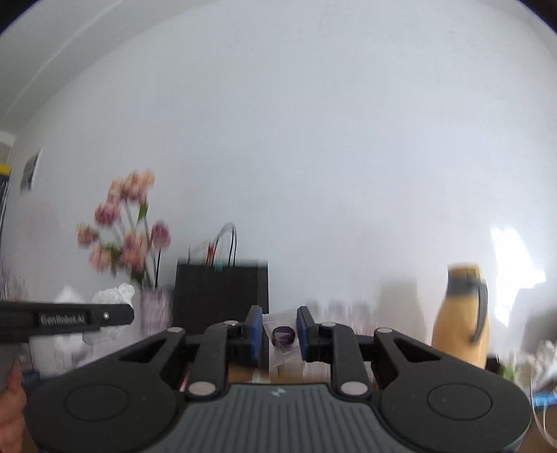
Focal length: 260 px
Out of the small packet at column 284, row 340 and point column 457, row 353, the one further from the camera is point column 457, row 353.
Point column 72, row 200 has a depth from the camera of 38 inches.
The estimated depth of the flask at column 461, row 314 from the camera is 16 inches.
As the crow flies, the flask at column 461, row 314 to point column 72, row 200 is 61 inches.
